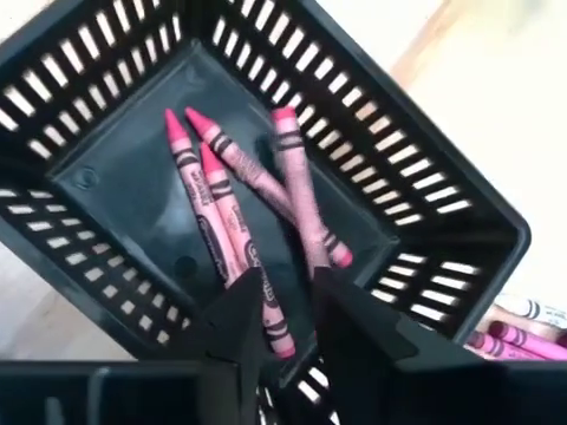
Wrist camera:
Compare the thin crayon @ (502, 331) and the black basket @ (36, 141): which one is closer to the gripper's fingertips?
black basket
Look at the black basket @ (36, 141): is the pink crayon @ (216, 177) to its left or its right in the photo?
right
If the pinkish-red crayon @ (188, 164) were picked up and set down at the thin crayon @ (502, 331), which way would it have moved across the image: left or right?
right
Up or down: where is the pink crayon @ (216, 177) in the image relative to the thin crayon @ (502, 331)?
up
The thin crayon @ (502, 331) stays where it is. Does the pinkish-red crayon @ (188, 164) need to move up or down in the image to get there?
down
